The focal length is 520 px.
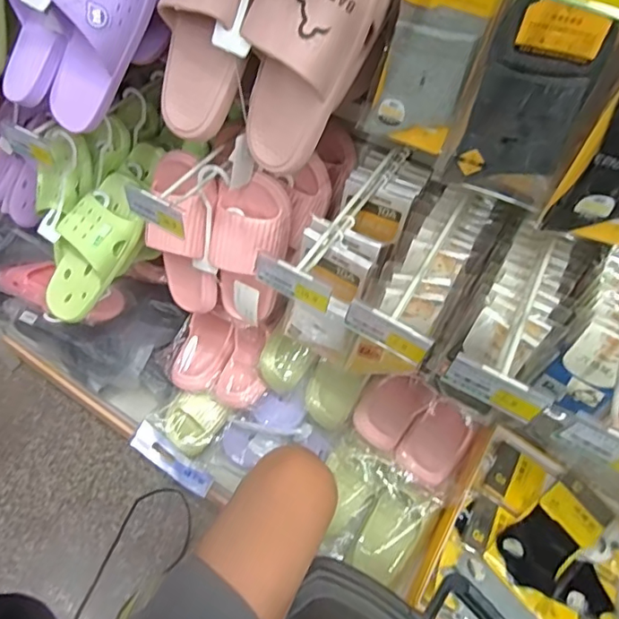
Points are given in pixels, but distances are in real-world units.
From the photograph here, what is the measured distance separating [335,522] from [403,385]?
27.4cm

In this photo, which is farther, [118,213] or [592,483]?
[592,483]

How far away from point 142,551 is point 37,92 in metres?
0.828

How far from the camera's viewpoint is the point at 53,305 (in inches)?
30.35

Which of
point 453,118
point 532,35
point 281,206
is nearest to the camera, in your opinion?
point 532,35

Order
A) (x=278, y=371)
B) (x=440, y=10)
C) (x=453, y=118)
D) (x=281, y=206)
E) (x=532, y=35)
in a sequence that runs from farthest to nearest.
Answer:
(x=278, y=371), (x=281, y=206), (x=453, y=118), (x=440, y=10), (x=532, y=35)

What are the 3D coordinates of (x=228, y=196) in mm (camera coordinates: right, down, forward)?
(-110, -153, 691)

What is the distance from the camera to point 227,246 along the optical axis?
0.706 m

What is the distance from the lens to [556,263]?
0.649 metres

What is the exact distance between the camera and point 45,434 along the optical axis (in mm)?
1080

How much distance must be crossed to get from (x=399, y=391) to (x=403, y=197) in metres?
0.433

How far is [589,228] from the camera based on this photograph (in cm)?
55.5

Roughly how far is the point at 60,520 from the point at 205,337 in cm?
46.6

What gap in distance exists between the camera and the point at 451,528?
88.1cm

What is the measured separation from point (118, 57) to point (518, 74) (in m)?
0.389

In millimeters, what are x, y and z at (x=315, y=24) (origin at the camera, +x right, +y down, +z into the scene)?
(4, -244, 440)

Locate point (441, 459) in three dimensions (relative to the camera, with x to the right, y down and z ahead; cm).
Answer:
(22.3, 25.9, 95.6)

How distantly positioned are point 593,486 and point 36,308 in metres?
1.038

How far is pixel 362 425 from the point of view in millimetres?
929

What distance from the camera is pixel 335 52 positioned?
0.466 m

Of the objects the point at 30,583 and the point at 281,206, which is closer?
the point at 281,206

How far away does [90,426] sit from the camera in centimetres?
110.6
